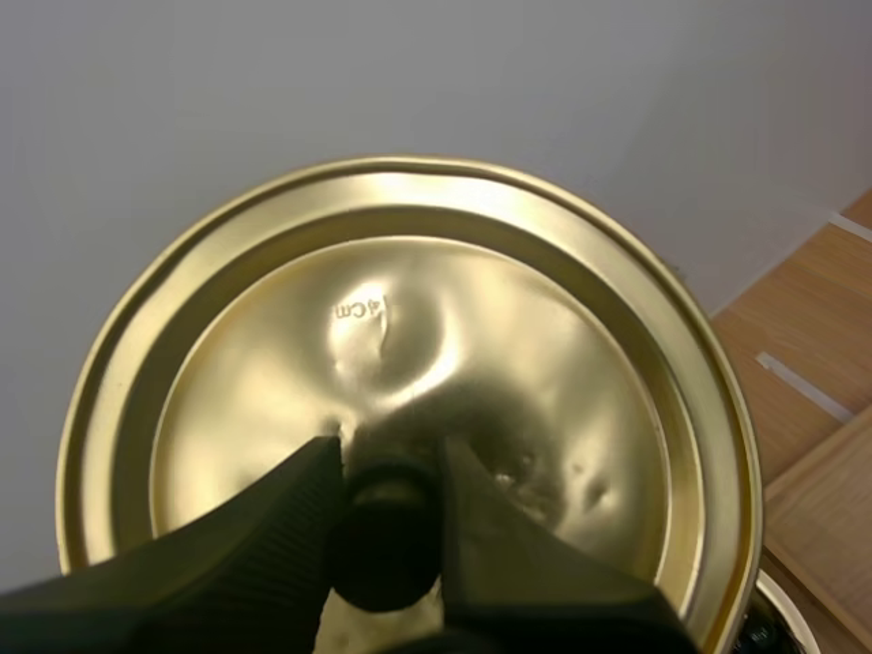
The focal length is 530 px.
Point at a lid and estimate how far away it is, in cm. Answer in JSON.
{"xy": [388, 303], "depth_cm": 14.2}
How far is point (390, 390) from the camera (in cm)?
14.4
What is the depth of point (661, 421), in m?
0.141
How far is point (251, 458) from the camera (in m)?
0.146
